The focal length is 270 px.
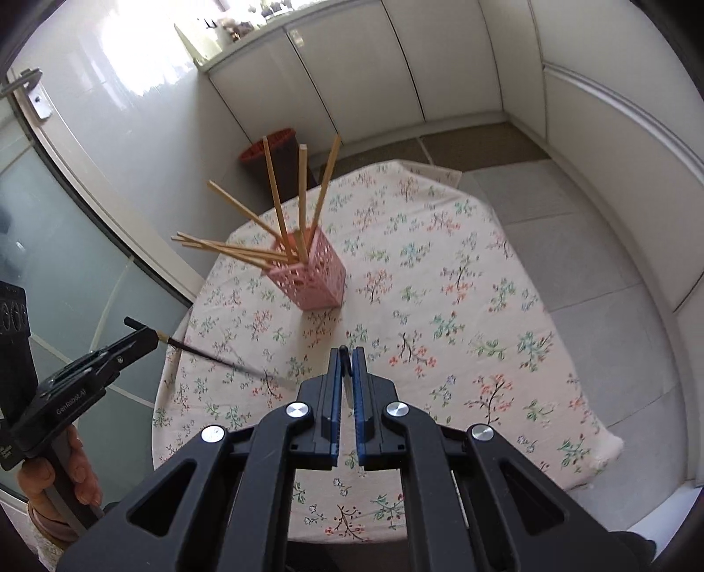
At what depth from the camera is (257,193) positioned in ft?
3.70

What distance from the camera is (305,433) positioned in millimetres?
68

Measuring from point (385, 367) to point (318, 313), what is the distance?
13.6cm

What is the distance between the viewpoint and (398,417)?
0.07 meters

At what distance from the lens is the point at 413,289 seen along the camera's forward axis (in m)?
0.36

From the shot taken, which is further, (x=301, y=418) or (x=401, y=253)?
(x=401, y=253)

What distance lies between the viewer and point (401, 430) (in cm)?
6.7

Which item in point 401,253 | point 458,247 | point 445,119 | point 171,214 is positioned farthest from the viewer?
point 445,119

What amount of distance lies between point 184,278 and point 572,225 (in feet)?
3.46

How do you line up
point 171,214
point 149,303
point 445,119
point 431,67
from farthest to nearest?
point 445,119 → point 431,67 → point 171,214 → point 149,303

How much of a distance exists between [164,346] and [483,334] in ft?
1.92

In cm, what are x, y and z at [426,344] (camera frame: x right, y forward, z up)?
(9.4, 31.0, -6.4)

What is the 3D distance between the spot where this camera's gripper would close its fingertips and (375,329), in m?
0.22

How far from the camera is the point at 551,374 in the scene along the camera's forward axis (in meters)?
0.22

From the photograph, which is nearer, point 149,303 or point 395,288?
point 395,288

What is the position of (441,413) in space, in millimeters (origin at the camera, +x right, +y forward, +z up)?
(101, 257, -131)

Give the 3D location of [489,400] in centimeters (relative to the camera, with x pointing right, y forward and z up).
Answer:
(15.0, 24.3, -11.7)

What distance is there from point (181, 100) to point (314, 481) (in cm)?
116.7

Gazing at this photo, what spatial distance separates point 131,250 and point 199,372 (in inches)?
11.31

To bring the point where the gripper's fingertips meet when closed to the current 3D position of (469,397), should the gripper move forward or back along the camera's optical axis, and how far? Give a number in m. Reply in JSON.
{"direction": "forward", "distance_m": 0.125}

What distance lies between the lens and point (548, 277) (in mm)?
538

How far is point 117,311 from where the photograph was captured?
1.227ft

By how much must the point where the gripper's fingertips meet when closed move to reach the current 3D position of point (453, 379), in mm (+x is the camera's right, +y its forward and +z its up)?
(117, 144, -62)

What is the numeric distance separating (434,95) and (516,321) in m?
1.12

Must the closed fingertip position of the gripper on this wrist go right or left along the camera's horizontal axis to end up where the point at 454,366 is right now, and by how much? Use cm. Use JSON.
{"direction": "right", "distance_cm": 12.0}

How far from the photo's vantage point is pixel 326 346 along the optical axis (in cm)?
36.3

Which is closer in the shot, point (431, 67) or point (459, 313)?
point (459, 313)
